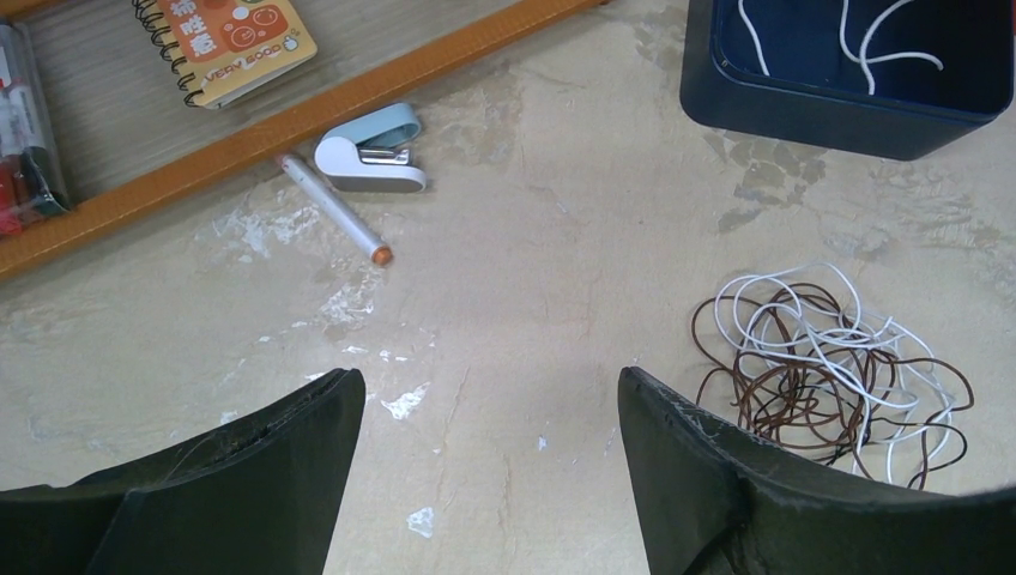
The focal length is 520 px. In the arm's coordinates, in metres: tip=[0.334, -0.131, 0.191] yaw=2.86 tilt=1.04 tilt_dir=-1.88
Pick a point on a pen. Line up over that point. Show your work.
Pen: at (297, 170)
Where the gripper would land: (488, 391)
Gap right in the image ≈ -0.122 m
Gap up in the image ≈ 0.135 m
Image right, in the arm's axes = (cos(yaw), sin(yaw)) = (cos(2.86), sin(2.86)) = (-0.961, 0.278)
Image up, in the arm's axes = (-sin(yaw), cos(yaw)) = (-0.278, -0.961)
Move = gap right × image right + gap up × image up = -0.122 × (-0.961, 0.278) + 0.135 × (-0.278, -0.961) = (0.080, -0.164) m
New position = tip + move = (0.334, -0.131) + (0.080, -0.164) = (0.414, -0.295) m
Distance to move = √(0.080² + (-0.164)²) = 0.182 m
Lined up to begin with (within 0.02 m)? 0.182 ≥ 0.02, so no
